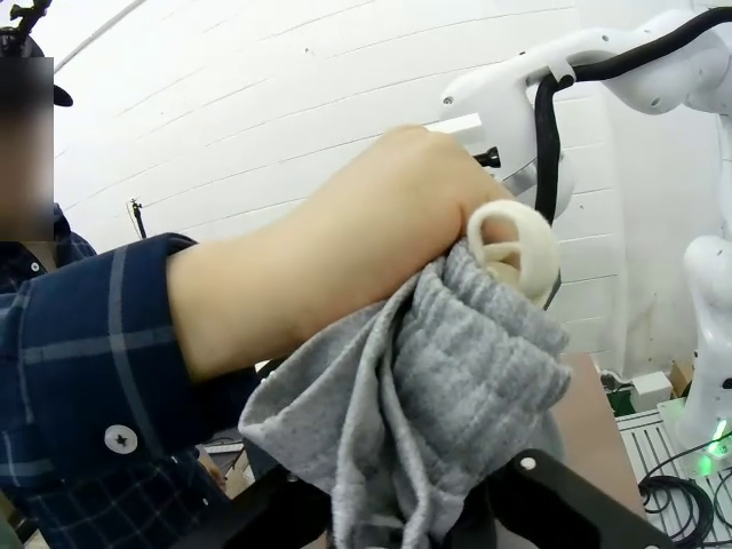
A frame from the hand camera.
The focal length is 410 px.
**Question:** Estimate the extra distance from the camera to pixel x=77, y=227 compared with pixel x=718, y=199.
**Answer:** approximately 0.95 m

**Question:** I need the actual distance from pixel x=510, y=124 to pixel x=95, y=239, not the on-screen one.
**Answer:** approximately 2.65 m

**Question:** Tell me the distance from the viewpoint to pixel x=87, y=16.
**Answer:** approximately 1.69 m

